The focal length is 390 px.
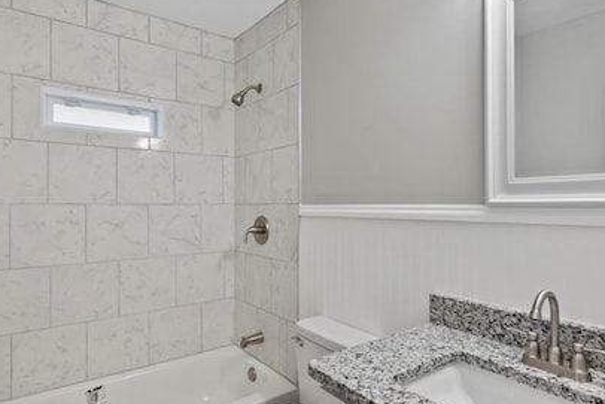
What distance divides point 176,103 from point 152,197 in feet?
1.93

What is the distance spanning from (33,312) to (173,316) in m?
0.70

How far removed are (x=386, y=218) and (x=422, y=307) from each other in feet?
1.18

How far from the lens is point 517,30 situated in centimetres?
113

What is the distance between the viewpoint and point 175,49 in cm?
237

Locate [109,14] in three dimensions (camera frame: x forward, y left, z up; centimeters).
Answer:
(216, 106, 104)

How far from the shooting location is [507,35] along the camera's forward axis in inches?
44.9

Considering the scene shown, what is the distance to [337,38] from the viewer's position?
1786 mm

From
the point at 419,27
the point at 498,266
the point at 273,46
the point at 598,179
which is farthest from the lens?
the point at 273,46

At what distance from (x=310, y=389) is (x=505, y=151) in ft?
4.20

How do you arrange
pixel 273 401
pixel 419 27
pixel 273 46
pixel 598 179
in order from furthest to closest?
pixel 273 46 > pixel 273 401 > pixel 419 27 > pixel 598 179

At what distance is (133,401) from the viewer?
2162 mm

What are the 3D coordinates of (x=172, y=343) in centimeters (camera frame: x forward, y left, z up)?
(234, 78, -86)

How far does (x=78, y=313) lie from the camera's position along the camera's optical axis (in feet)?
6.81

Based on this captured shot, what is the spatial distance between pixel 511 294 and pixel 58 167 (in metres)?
2.14

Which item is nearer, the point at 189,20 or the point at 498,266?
the point at 498,266

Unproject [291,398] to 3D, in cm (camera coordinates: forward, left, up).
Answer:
(192, 5, -98)

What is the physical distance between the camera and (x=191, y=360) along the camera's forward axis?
2354 mm

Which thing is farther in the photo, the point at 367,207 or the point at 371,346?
the point at 367,207

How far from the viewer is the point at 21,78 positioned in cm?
194

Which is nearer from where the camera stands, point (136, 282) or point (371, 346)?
point (371, 346)

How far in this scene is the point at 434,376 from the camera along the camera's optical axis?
1000mm

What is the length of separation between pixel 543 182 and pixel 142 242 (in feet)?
6.63
